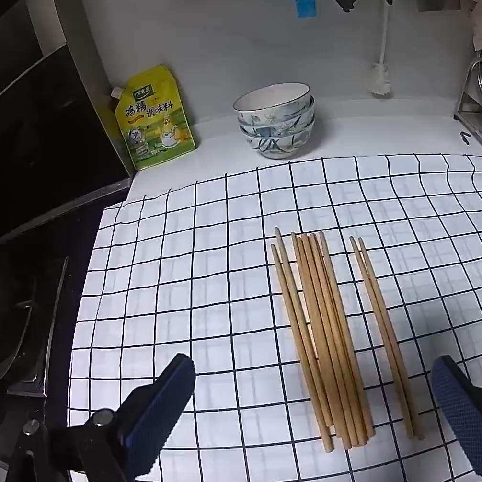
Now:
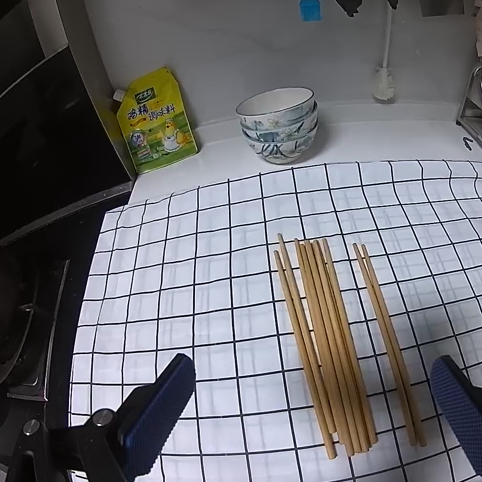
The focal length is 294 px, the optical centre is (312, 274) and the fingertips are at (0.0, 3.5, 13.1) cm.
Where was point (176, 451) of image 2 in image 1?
[173, 445]
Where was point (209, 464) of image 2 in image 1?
[206, 457]
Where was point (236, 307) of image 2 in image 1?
[234, 301]
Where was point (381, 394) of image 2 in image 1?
[378, 386]
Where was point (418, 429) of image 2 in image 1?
[416, 422]
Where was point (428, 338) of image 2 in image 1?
[425, 331]
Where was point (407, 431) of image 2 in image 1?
[404, 425]
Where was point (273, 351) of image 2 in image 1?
[269, 344]
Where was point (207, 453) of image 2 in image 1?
[204, 447]
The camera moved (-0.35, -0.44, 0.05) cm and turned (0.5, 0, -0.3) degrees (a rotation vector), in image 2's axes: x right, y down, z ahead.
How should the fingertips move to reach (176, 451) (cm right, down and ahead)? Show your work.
In image 1: (173, 445)
Lens distortion: too large to triangulate
Estimated depth ≈ 22.9 cm
Right of the camera ≈ -13.5 cm
Down from the camera ≈ 17.5 cm
Offset = (right, down, depth) - fingertips = (-13.5, 17.5, 22.9) - (0.0, 3.5, 13.1) = (-13.5, 14.0, 9.8) cm
Is that point where the fingertips would close? no
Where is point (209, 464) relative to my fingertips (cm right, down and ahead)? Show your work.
In image 1: (206, 457)
Lens distortion: too large to triangulate
Estimated depth ≈ 22.4 cm
Right of the camera ≈ -9.8 cm
Down from the camera ≈ 18.0 cm
Offset = (right, down, depth) - fingertips = (-9.8, 18.0, 22.4) - (0.0, 3.5, 13.1) = (-9.8, 14.5, 9.3) cm
Is that point where the fingertips would close? no
